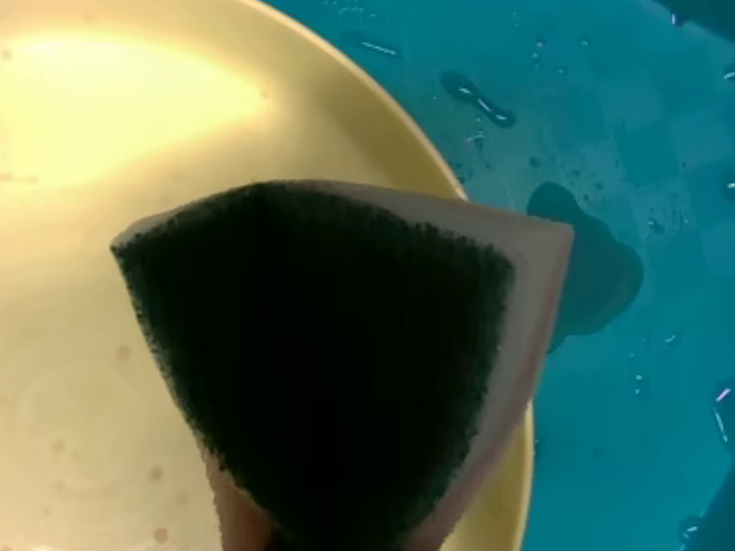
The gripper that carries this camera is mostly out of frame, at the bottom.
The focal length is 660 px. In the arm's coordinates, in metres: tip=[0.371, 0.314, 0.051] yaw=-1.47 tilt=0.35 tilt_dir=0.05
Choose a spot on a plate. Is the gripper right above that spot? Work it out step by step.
Plate: at (5, 97)
Going straight down, the gripper lands at: (325, 444)
Gap right in the image ~ -0.069 m
Gap up in the image ~ 0.074 m
Image right, in the arm's axes = (cos(yaw), sin(yaw)) = (cos(-1.47), sin(-1.47)) = (0.101, -0.995)
Image up, in the arm's axes = (-sin(yaw), cos(yaw)) = (0.995, 0.101)
Move = gap right * image right + gap up * image up = -0.069 * (0.101, -0.995) + 0.074 * (0.995, 0.101) = (0.067, 0.076) m
Target = tip + move = (0.371, 0.314) + (0.067, 0.076) = (0.438, 0.390) m
Distance to move = sqrt(0.067**2 + 0.076**2) = 0.101 m
Lined up (within 0.02 m)? 0.101 >= 0.02, so no
